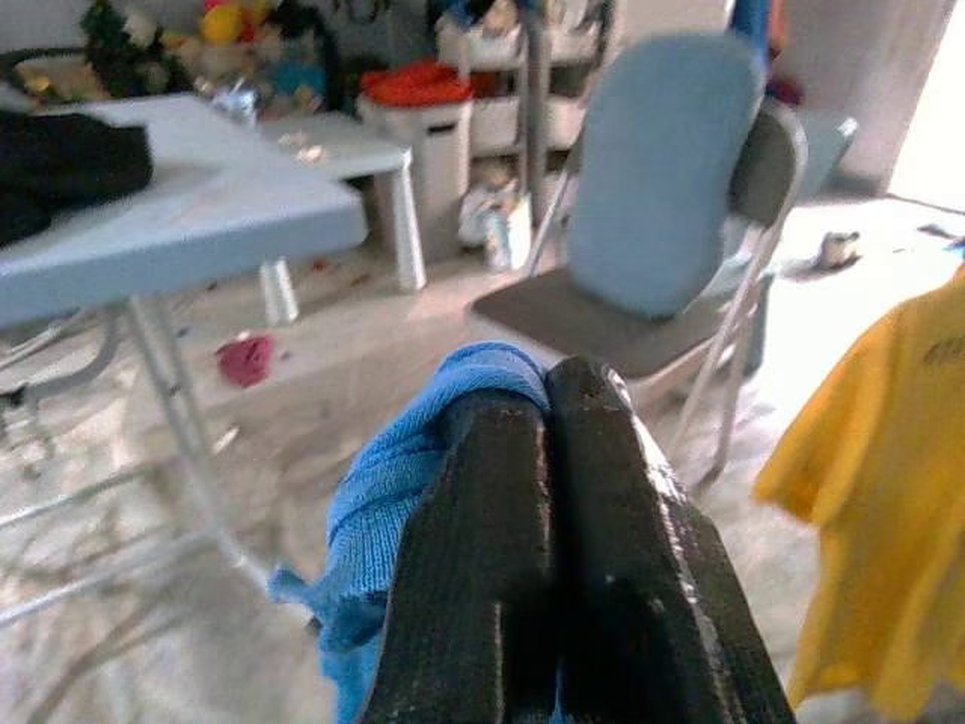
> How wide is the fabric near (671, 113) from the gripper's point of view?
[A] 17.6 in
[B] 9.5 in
B
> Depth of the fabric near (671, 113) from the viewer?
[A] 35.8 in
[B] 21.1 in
A
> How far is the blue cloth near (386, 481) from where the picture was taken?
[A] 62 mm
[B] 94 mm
B
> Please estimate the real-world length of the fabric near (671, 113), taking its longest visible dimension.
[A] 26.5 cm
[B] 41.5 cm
B
